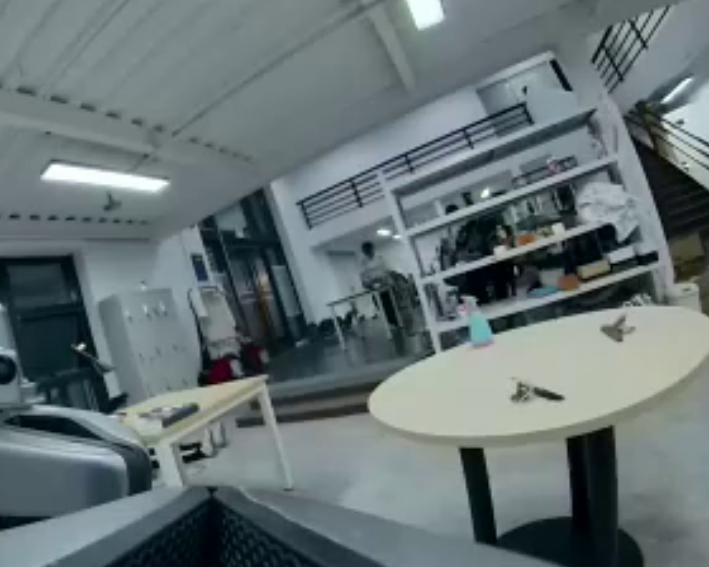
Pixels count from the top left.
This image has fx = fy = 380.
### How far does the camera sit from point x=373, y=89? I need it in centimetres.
approx. 368 centimetres

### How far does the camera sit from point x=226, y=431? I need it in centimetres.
approx. 377 centimetres

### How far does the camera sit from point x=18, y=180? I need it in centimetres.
approx. 236 centimetres

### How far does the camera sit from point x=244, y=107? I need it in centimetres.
approx. 307 centimetres

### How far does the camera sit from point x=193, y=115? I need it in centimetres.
approx. 284 centimetres

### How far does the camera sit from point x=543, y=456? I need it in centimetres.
approx. 214 centimetres

